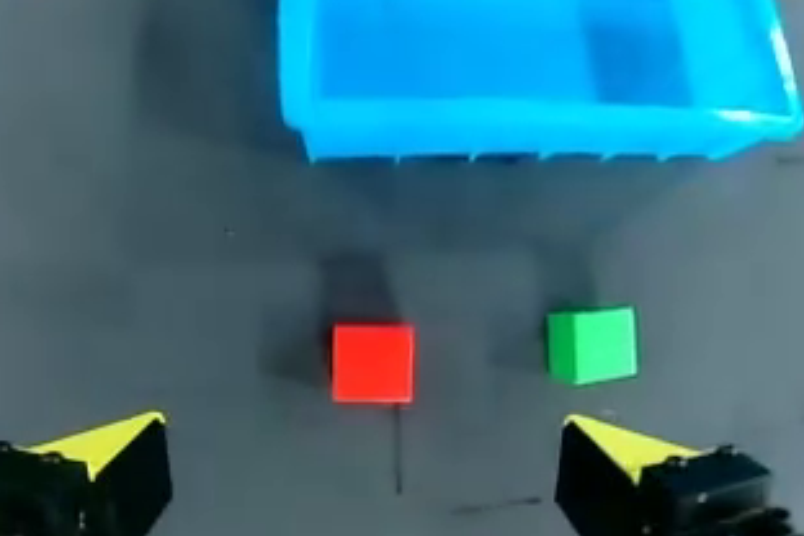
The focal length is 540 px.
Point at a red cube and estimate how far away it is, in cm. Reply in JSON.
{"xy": [369, 354], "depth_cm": 20.2}
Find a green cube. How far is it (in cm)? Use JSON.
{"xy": [591, 344], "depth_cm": 20.5}
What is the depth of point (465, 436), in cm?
22.5
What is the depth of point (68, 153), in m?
0.233
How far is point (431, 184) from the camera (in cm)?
24.1
